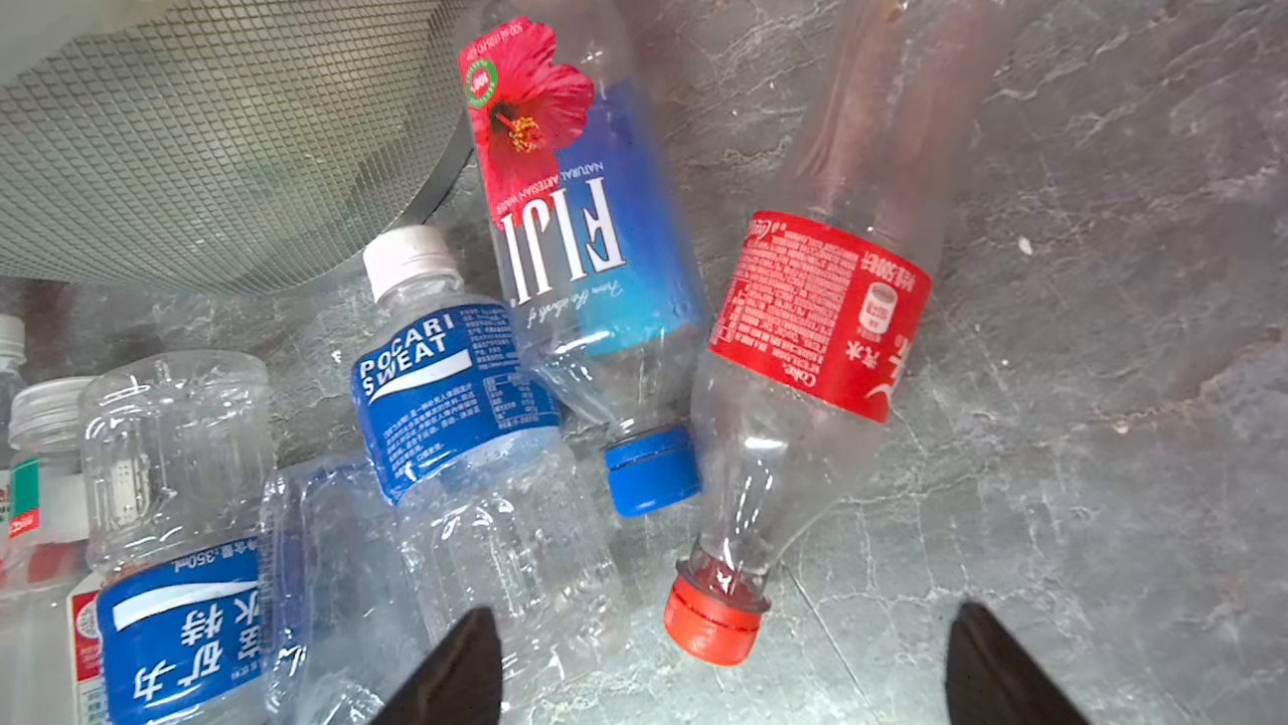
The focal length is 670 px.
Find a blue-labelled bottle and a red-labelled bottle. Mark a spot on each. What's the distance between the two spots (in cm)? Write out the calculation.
Blue-labelled bottle: pixel (584, 221), depth ≈ 21.4 cm
Red-labelled bottle: pixel (803, 362), depth ≈ 19.4 cm
Offset across the image ≈ 7.8 cm
Depth offset = 21.4 − 19.4 = 2.0 cm
Straight-line distance = √(offset across the image² + depth offset²) = √(7.8² + 2.0²) = 8.1 cm
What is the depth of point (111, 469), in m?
0.246
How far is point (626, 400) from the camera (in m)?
0.219
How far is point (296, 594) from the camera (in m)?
0.233
